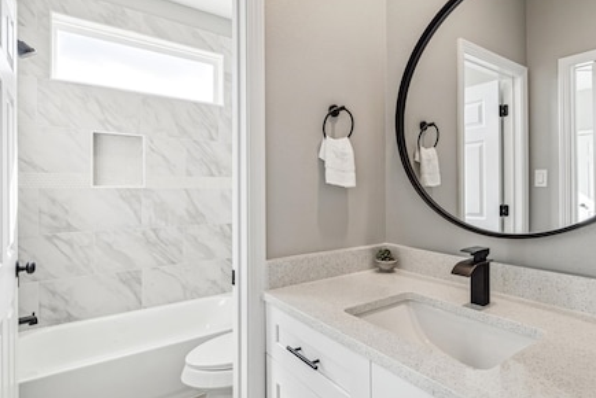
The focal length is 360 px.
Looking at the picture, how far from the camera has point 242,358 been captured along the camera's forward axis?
1.34m

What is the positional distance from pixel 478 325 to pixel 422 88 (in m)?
0.95

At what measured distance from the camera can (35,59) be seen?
2322 millimetres

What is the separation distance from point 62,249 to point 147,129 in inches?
37.9

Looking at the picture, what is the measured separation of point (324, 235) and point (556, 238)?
0.81 metres

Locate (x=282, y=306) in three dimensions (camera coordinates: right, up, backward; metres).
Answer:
(-0.05, -0.36, -1.22)

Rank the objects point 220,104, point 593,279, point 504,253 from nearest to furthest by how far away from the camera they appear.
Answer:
1. point 593,279
2. point 504,253
3. point 220,104

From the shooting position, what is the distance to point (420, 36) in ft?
4.82

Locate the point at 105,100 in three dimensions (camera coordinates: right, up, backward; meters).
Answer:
(-1.31, 0.68, -2.56)

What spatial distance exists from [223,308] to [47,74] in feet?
6.61

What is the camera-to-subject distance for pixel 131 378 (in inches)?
82.8

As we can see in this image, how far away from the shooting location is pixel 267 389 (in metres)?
1.34

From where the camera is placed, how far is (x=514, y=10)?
45.5 inches

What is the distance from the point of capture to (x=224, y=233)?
308cm

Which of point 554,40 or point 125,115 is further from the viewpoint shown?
point 125,115

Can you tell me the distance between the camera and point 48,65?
93.0 inches

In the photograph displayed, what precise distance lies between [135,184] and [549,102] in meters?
2.55

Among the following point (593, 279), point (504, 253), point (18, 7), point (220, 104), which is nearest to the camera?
point (593, 279)

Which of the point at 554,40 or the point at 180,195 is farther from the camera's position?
the point at 180,195

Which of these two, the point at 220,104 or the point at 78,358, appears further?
the point at 220,104

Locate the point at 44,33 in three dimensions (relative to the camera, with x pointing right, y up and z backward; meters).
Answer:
(-1.57, 1.04, -2.34)

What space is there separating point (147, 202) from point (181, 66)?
111cm

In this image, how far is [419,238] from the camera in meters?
1.52
